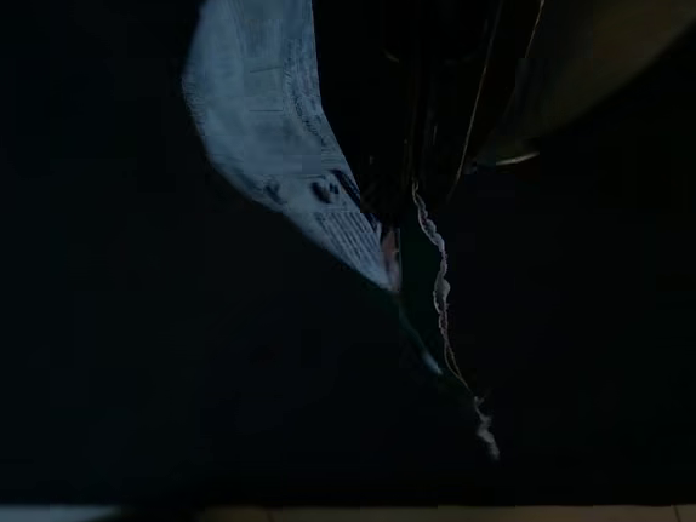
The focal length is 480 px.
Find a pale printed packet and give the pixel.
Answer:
[281,149]

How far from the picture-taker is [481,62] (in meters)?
0.07

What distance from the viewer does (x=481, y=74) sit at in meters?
0.07

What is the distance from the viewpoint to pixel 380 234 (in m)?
0.09

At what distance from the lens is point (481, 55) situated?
65 millimetres

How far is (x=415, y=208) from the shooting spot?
0.288ft

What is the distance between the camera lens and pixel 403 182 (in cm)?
8.5

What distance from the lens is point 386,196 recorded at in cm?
8.7

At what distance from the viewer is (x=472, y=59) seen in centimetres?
6.7
